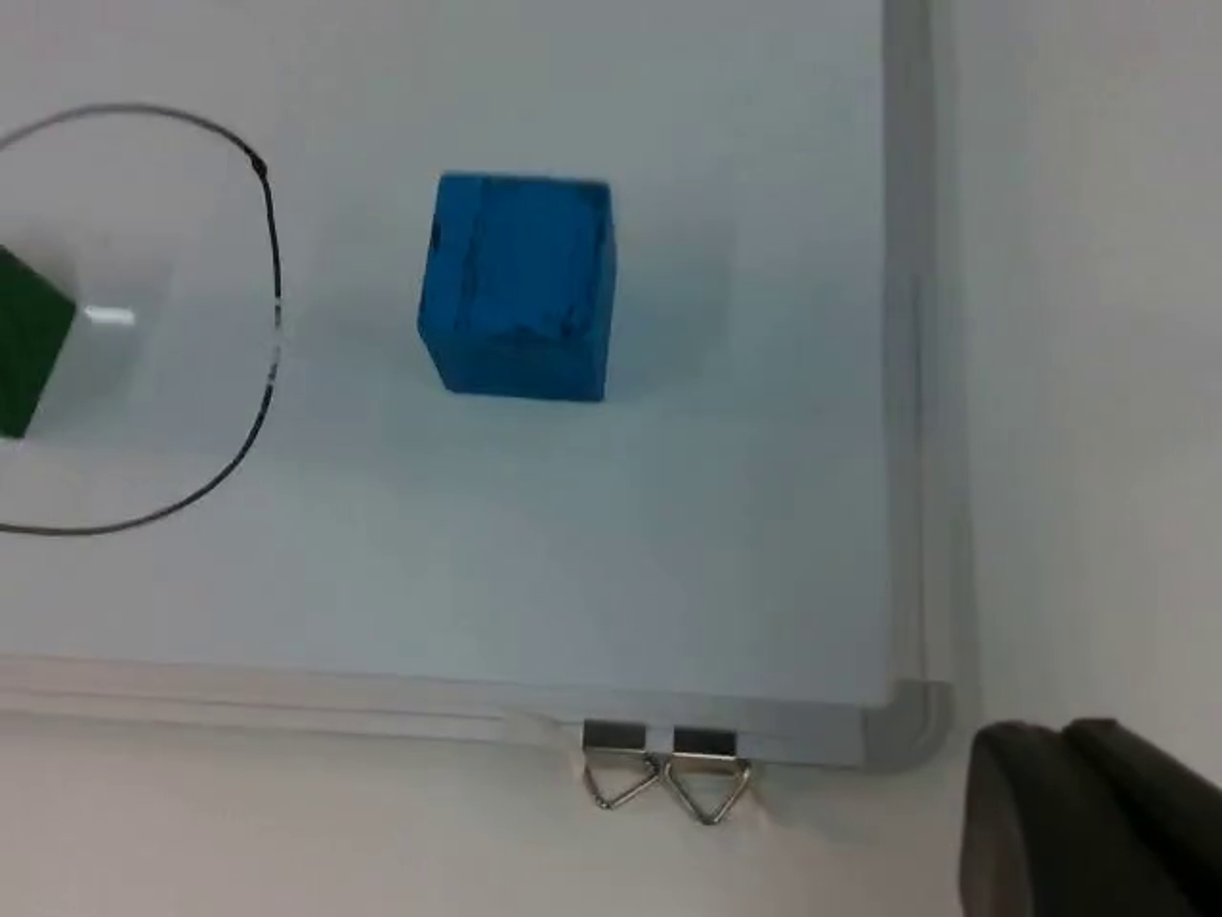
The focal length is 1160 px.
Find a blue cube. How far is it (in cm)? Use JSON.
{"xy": [520, 276], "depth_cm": 32.1}
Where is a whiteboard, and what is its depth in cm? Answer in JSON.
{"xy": [684, 533], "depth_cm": 34.3}
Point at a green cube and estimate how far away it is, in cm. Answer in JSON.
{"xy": [35, 314], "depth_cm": 36.1}
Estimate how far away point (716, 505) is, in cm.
34.6
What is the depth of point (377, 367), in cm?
36.9
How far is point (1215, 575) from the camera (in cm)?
33.3
